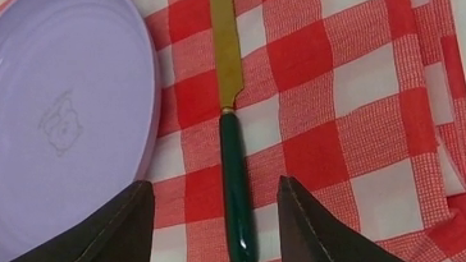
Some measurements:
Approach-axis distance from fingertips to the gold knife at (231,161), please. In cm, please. About 7.0 cm.
